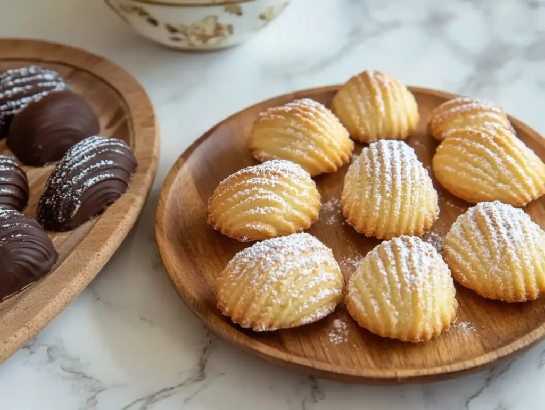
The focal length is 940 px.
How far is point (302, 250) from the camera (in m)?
0.480
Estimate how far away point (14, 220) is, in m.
0.505
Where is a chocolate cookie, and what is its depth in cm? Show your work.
Location: (85, 183)
Edges: (42, 225), (126, 143)
Span in the image = √((126 - 42)² + (225 - 143)²) = 117 px
True span ≈ 6.8 cm
Distance = focal length · true span / span in the image = 940 · 6.8 / 117 = 54.6 cm
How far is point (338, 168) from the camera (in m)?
0.579
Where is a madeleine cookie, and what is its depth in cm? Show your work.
Location: (280, 283)
Edges: (217, 298), (340, 270)
Span in the image = √((340 - 217)² + (298 - 270)²) = 126 px
True span ≈ 6.3 cm
Distance = focal length · true span / span in the image = 940 · 6.3 / 126 = 47.0 cm
